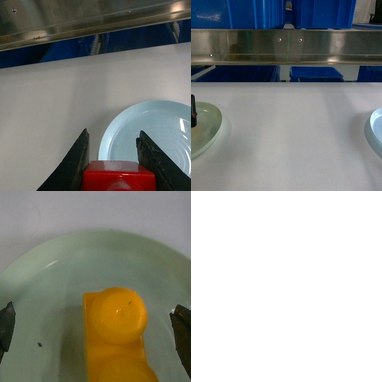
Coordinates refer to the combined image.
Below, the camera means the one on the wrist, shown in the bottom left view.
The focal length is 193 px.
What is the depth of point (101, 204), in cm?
18.8
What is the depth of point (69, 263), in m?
0.151
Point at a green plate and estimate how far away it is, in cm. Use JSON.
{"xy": [38, 291], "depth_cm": 14.2}
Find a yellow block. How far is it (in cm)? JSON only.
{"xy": [116, 334], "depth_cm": 8.7}
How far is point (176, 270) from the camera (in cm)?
14.5
